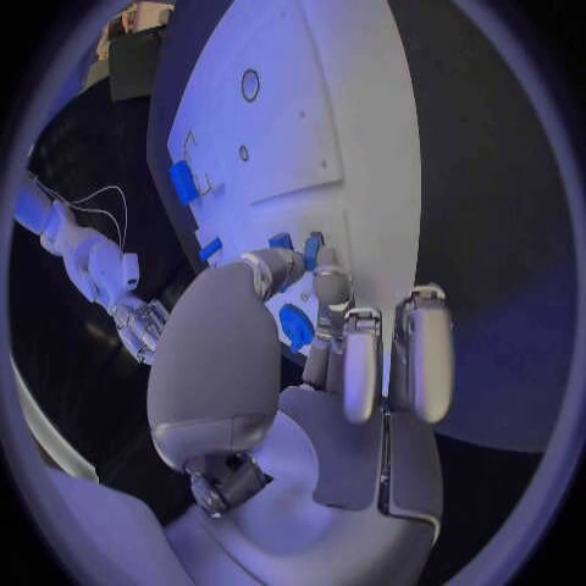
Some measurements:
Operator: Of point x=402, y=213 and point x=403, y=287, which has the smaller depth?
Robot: Point x=402, y=213.
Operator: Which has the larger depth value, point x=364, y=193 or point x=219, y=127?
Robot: Point x=219, y=127.
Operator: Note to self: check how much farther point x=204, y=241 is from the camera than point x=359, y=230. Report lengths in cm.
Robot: 18.9 cm.
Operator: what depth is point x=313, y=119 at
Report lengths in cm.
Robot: 8.7 cm.
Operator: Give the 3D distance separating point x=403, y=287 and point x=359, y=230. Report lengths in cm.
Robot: 5.3 cm.
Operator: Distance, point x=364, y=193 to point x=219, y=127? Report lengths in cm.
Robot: 16.0 cm.
